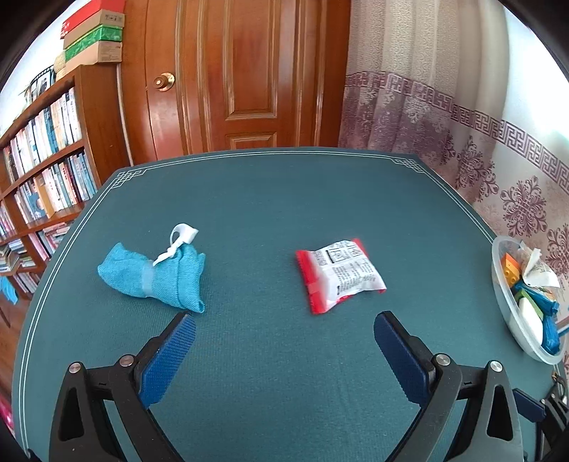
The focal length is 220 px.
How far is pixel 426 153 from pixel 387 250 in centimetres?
43.4

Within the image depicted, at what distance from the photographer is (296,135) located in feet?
2.481

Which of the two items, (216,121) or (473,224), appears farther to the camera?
(216,121)

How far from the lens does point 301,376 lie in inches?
5.51

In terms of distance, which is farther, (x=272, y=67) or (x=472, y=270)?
(x=272, y=67)

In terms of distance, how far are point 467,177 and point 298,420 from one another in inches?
22.83

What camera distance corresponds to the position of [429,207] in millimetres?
308

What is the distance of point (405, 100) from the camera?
0.366 meters

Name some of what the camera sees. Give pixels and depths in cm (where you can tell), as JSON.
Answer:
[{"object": "bookshelf", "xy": [46, 160]}, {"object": "wooden panel door", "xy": [245, 71], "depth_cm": 55.5}, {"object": "translucent plastic bowl", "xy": [504, 313]}, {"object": "patterned purple curtain", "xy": [444, 135], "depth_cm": 40.5}, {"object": "white plastic hook tag", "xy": [181, 238], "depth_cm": 17.1}, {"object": "rolled turquoise cloth", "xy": [156, 273], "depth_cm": 15.7}]

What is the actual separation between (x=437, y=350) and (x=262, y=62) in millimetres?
856

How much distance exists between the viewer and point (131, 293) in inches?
6.33

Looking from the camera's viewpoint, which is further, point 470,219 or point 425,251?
point 470,219

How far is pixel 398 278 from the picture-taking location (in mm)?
205

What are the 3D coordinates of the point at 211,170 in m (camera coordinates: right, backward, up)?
(-0.133, -0.356, 0.141)

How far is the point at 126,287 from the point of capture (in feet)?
0.516

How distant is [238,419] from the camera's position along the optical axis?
0.114 m

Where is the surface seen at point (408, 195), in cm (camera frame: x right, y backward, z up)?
(21.1, -32.8, 9.4)

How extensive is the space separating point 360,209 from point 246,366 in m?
0.240
